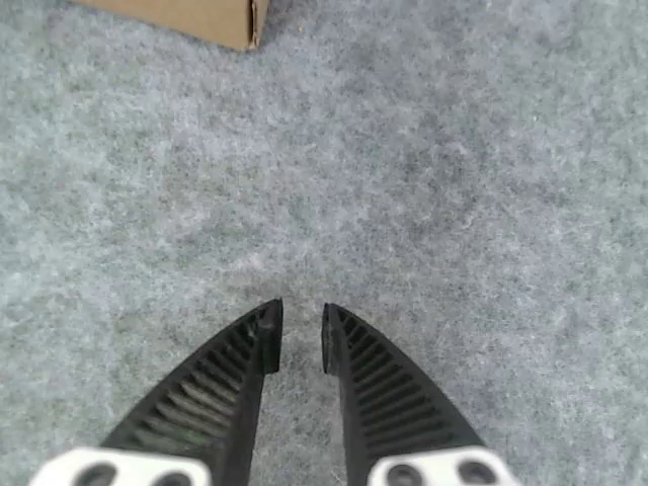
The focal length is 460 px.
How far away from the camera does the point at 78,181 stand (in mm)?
140

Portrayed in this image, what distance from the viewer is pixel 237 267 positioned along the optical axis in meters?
0.14

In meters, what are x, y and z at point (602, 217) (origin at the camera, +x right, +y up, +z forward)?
(0.094, 0.009, 0.159)

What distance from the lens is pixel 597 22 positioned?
0.16 metres

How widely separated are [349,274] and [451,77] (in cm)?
7.6

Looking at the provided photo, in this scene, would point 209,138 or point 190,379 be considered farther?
point 209,138

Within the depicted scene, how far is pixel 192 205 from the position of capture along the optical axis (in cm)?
14.3

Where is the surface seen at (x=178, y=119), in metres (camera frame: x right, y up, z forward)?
(-0.049, 0.039, 0.145)

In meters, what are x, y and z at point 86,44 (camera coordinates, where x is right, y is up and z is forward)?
(-0.077, 0.062, 0.143)

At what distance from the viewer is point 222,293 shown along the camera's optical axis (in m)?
0.14

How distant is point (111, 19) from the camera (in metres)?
0.14

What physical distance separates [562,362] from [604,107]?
0.09 meters

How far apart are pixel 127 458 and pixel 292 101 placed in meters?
0.11

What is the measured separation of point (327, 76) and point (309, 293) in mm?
72

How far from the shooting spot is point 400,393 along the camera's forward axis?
0.316 ft

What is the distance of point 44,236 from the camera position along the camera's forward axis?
0.14 metres

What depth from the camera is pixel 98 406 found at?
13.5 centimetres

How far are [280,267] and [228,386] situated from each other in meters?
0.05

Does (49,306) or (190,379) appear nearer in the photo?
(190,379)

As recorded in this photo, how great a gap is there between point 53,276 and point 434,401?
0.377 ft

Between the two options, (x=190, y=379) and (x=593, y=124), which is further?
(x=593, y=124)
